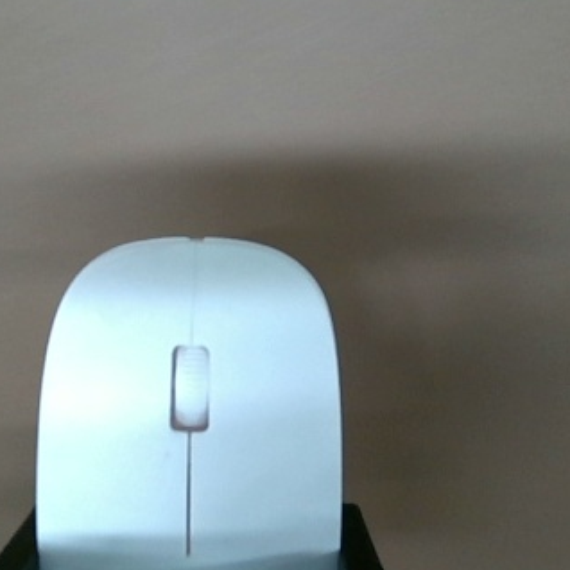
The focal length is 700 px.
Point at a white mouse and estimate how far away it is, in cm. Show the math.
Pixel: (190, 402)
Edges: (38, 467), (339, 467)
Span in pixels = 339 − 38 = 301 px
True span ≈ 5.6 cm
Depth = focal length × true span / span in pixels = 700 × 5.6 / 301 = 13.0 cm
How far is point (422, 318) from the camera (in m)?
0.199
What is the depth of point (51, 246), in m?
0.201
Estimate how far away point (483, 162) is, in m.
0.186
